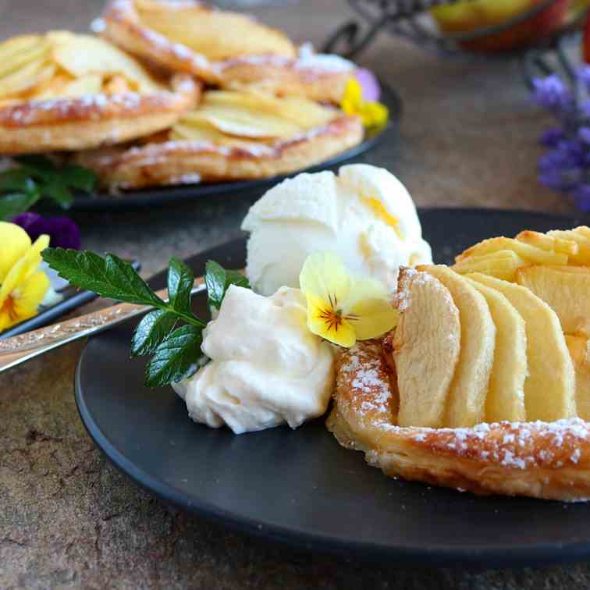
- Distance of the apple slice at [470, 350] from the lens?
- Approximately 0.374 m.
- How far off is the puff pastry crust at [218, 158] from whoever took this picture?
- Approximately 0.549 m.
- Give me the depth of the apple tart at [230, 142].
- Approximately 0.564 m.
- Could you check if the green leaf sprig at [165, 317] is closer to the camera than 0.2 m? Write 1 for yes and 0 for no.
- 0
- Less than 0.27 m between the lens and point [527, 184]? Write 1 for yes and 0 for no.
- 0
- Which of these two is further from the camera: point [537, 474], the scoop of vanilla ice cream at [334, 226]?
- The scoop of vanilla ice cream at [334, 226].
